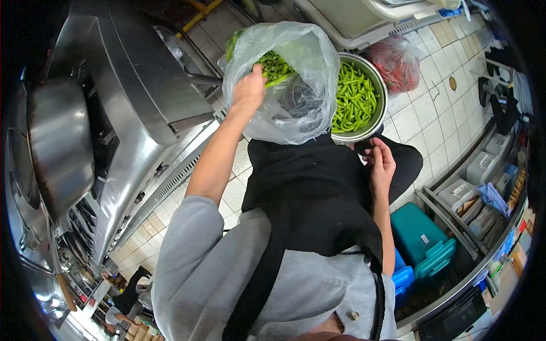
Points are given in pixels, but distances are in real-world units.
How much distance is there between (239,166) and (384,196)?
0.897 metres

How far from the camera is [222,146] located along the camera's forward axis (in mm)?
349

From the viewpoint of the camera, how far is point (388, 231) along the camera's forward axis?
357 millimetres

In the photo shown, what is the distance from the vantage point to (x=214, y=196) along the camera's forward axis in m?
0.336

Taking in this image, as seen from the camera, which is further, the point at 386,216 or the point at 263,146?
the point at 263,146

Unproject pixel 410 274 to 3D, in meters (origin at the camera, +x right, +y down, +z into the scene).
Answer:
(0.728, 0.563, 0.589)

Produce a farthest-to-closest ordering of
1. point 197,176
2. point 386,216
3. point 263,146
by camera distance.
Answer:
point 263,146, point 386,216, point 197,176

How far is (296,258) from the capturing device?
200 millimetres

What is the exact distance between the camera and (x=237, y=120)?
0.372 metres

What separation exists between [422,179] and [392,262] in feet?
3.671

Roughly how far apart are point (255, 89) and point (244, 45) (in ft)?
0.411

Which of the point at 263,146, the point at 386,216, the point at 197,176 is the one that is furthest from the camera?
the point at 263,146

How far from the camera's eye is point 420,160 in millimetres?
449

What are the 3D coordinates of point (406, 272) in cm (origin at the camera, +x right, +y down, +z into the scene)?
(69.6, 54.3, 60.2)

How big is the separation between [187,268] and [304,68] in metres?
0.469

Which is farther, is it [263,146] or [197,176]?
[263,146]

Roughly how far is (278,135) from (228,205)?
96.9 centimetres

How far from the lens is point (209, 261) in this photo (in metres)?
0.186

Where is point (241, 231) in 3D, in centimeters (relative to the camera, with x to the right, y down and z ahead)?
(-5.0, 9.4, 25.1)

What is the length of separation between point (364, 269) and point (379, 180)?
0.239m

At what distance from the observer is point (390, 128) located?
2.974 ft

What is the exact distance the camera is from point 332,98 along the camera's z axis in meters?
0.363
